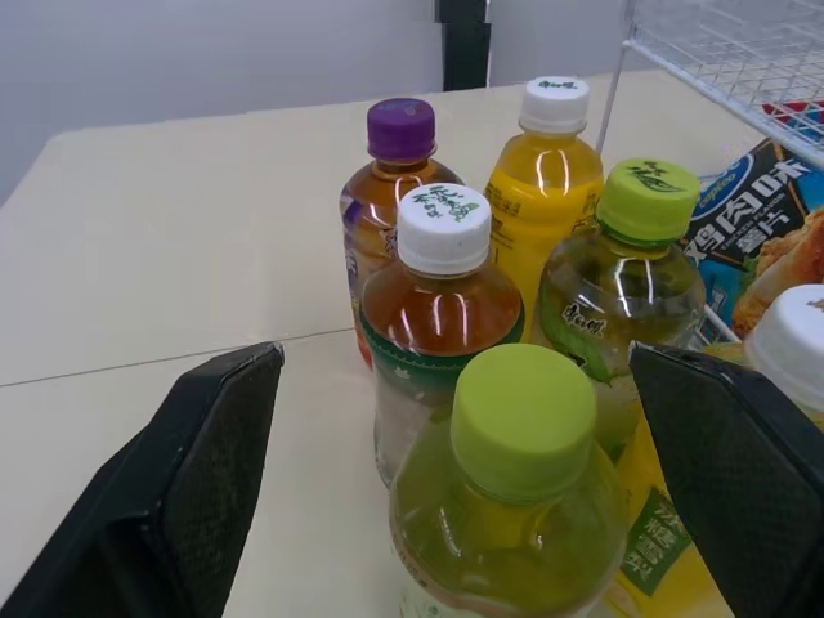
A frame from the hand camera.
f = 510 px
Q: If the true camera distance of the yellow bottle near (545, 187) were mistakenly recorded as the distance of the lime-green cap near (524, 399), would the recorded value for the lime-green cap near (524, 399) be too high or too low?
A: Too high.
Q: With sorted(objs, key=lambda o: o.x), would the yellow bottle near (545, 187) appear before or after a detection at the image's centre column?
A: After.
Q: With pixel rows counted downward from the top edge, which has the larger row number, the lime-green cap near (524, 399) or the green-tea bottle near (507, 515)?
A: The green-tea bottle.
